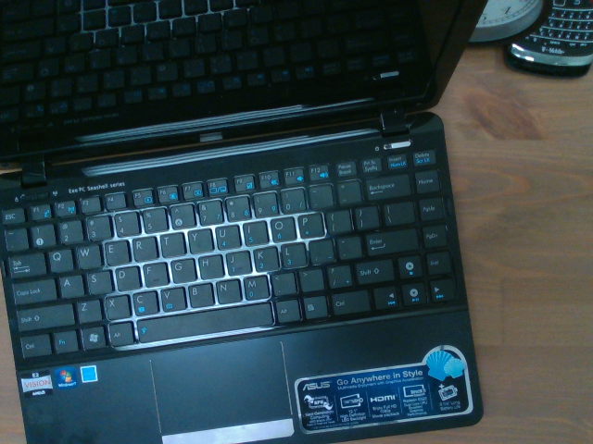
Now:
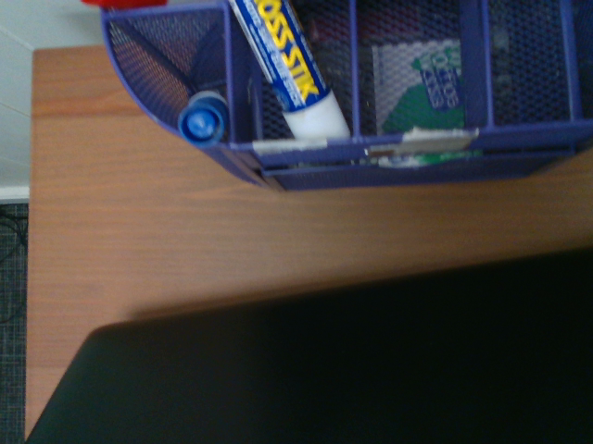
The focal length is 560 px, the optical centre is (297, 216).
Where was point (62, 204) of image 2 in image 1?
out of view
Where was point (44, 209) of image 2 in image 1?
out of view
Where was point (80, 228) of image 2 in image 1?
out of view
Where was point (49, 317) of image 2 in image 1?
out of view
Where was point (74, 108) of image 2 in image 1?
out of view
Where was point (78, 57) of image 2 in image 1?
out of view
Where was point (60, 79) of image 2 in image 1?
out of view
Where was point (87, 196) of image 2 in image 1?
out of view
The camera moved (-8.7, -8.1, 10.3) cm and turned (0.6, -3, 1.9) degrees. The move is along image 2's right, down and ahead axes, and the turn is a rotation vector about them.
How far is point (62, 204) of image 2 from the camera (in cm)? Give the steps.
In image 1: out of view, so can't triangulate
Depth by eye ≈ 30.6 cm
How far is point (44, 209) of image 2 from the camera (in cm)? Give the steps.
In image 1: out of view, so can't triangulate
Depth by eye ≈ 30.6 cm
